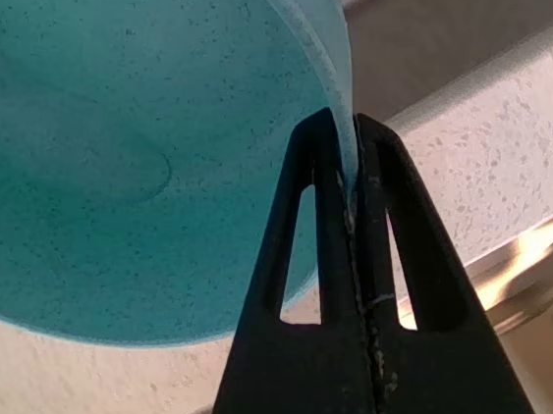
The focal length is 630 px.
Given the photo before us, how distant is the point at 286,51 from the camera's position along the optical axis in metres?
0.152

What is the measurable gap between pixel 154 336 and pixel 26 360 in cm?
25.0

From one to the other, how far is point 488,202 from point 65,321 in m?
0.261

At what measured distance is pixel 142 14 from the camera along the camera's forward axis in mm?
156

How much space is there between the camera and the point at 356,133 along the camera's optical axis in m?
0.115

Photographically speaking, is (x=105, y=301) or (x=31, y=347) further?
(x=31, y=347)

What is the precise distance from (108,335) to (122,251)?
0.023 metres

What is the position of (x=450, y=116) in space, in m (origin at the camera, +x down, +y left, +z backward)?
(-0.049, -0.092, -0.333)

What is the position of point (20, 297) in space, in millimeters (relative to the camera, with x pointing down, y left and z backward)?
(22, 63, -157)

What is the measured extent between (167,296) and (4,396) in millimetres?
268

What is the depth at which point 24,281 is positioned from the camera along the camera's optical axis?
159mm

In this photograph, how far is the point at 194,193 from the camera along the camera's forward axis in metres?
0.176

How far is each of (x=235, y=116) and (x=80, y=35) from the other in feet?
0.147

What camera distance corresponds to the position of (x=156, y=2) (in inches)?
6.04

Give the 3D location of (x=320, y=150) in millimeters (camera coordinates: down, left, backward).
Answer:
(-11, -8, -116)

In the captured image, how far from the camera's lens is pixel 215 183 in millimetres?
175

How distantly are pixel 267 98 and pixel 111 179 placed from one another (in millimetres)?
50

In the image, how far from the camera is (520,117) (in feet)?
1.108

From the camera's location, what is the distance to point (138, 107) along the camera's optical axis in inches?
6.83
